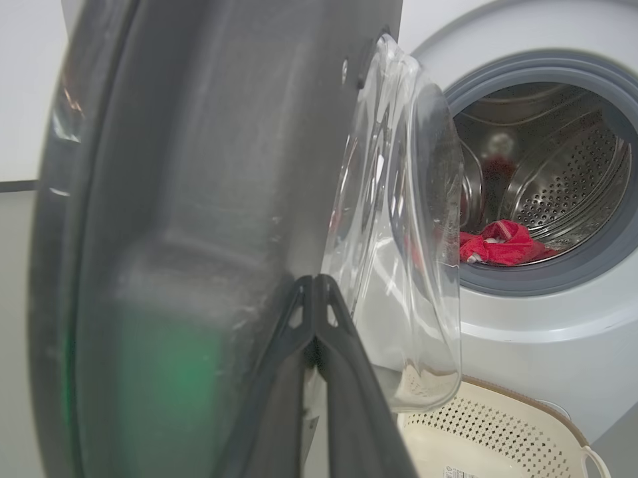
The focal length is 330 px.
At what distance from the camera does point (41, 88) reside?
1099 mm

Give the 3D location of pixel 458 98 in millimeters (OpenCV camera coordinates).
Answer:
(176, -178, 409)

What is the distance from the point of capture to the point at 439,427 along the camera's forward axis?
1.974 feet

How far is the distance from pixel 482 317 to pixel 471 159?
1.273 feet

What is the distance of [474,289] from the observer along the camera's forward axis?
0.53 metres

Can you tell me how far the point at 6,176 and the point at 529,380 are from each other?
5.711 feet

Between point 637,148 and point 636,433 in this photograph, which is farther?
point 636,433

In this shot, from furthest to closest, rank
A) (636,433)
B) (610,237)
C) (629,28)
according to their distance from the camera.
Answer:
(636,433) > (610,237) > (629,28)

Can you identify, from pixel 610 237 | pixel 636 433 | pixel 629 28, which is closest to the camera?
pixel 629 28

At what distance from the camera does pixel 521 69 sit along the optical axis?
0.37 m

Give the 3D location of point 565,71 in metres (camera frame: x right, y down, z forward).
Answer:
(0.276, -0.188, 0.356)

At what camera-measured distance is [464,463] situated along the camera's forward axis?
558 millimetres

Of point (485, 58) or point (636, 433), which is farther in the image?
point (636, 433)

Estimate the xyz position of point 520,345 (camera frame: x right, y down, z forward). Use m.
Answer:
(0.316, 0.168, 0.516)

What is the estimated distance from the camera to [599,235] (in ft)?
1.47

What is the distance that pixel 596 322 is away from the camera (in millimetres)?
468

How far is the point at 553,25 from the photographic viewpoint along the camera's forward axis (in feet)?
1.12

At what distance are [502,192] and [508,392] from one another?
42.7cm

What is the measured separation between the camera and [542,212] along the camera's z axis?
27.71 inches

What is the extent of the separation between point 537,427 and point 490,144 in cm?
55.8

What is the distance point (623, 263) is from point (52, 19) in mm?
1612

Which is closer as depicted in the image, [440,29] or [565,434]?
[440,29]
